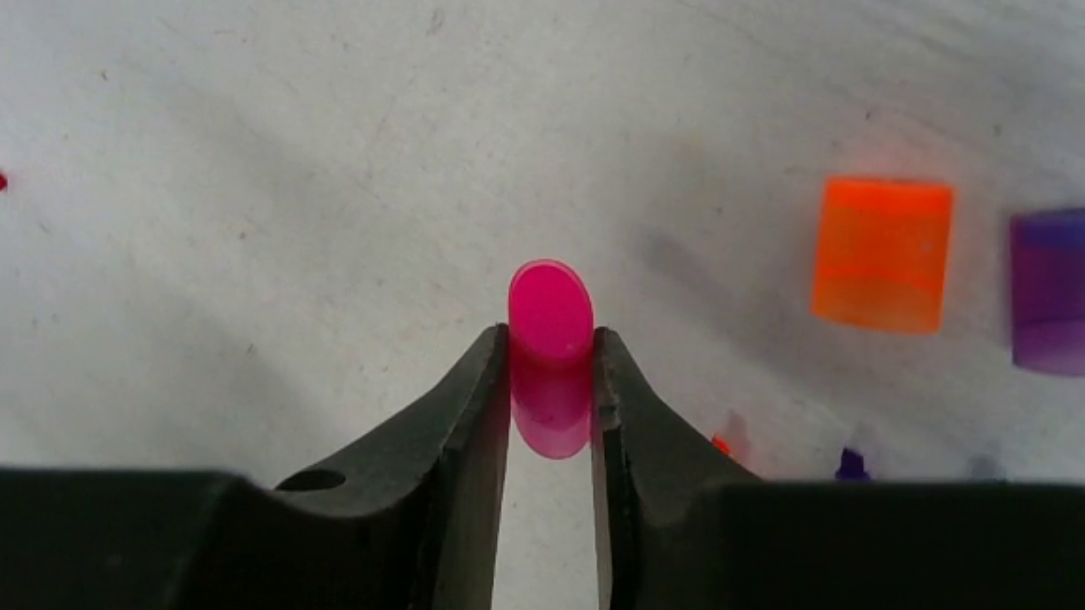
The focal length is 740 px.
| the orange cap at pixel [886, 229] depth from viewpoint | 152 mm. |
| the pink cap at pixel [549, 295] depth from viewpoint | 135 mm. |
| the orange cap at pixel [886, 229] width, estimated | 25 mm. |
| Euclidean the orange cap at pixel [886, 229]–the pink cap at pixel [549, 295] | 73 mm. |
